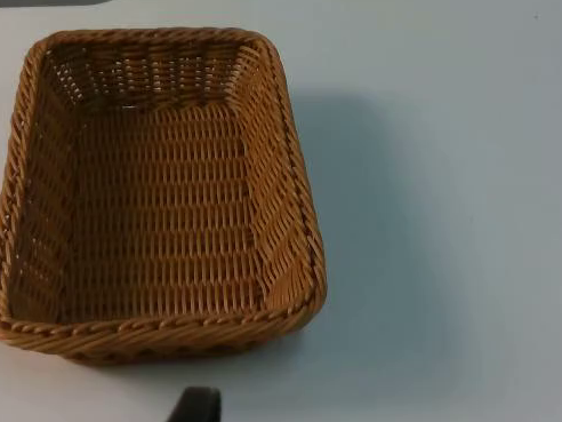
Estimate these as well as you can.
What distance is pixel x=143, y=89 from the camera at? 0.581 m
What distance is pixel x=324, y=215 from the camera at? 0.528 m
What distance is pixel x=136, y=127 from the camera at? 0.579 m
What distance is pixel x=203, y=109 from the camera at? 0.597 m
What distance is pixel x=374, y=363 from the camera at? 0.440 m
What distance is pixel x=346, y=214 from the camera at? 0.530 m
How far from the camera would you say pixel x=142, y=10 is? 0.715 m
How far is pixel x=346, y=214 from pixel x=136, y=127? 0.191 m
